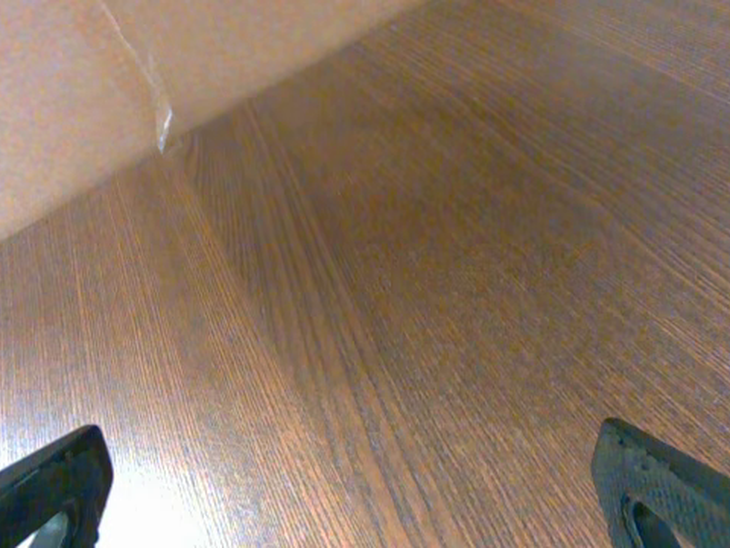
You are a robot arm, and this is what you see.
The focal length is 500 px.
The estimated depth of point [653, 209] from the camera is 0.255 m.
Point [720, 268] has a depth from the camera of 0.226 m.
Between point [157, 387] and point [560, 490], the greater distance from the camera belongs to point [157, 387].
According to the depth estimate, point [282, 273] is 0.295 m from the camera.
